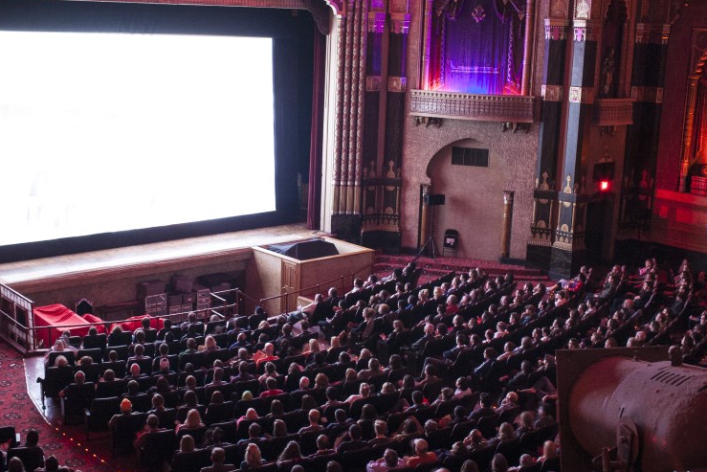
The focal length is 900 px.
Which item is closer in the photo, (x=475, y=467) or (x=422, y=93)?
(x=475, y=467)

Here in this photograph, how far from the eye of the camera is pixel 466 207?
22313mm

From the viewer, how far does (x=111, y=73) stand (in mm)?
19885

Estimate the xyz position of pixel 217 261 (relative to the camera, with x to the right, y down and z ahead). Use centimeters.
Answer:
(-308, 58, 2025)

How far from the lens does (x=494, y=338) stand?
1325cm

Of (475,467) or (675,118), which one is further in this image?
(675,118)

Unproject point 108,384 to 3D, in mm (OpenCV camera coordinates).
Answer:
(-3265, 1976, 11922)

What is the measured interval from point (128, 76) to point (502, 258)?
387 inches

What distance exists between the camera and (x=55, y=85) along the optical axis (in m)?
19.0

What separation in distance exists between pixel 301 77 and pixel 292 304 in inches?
264

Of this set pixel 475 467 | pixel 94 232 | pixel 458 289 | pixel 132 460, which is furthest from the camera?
pixel 94 232

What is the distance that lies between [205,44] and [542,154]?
8.45 m

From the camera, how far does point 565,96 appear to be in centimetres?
2082

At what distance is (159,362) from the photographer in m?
12.8

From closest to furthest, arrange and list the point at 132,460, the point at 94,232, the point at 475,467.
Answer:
the point at 475,467 → the point at 132,460 → the point at 94,232

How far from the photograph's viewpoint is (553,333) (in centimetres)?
1325

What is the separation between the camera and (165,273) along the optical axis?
19.4m

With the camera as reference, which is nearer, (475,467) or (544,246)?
(475,467)

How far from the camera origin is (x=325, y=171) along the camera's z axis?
2246cm

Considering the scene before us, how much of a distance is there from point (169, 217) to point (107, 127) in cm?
266

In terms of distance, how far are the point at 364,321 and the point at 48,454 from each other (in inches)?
223

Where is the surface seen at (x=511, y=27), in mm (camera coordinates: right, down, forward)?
(3742, -4946, 21231)

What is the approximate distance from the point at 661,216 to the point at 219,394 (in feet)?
48.9
